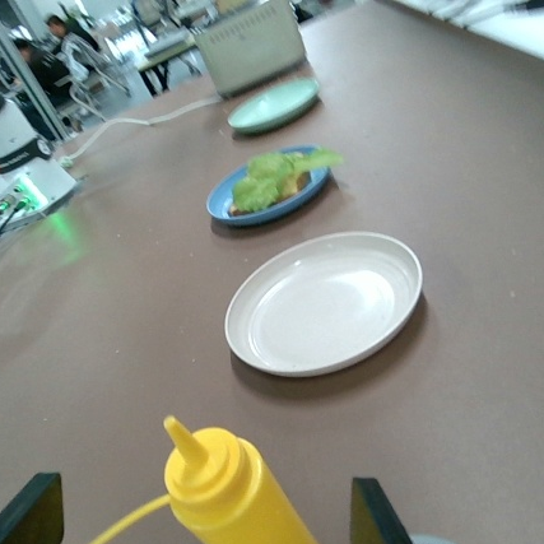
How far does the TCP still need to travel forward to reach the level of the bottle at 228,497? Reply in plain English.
4.1 centimeters or so.
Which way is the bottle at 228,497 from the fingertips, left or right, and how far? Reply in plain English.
My estimate is 0.5 centimeters to the right.
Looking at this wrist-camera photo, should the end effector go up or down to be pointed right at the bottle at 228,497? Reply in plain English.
Move the hand down.
